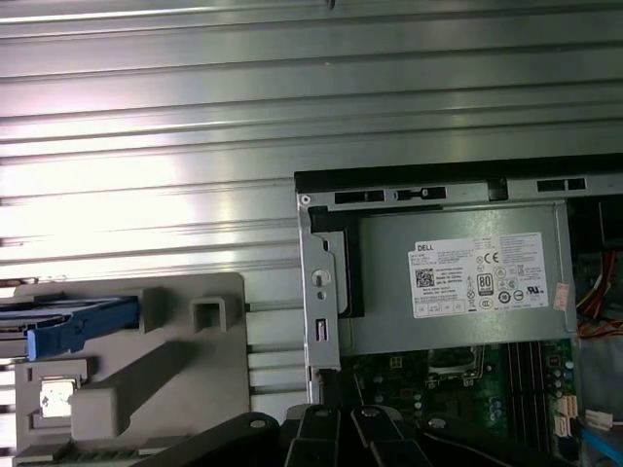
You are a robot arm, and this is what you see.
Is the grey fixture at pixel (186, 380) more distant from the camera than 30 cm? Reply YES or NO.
YES.
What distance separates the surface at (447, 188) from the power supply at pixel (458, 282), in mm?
Approximately 53 mm.
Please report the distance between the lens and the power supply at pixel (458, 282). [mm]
216 mm.
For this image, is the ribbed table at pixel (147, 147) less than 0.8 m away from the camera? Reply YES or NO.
YES.
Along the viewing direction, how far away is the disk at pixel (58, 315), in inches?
Maybe 9.3 in.
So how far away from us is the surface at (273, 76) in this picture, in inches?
Looks like 15.0 in.
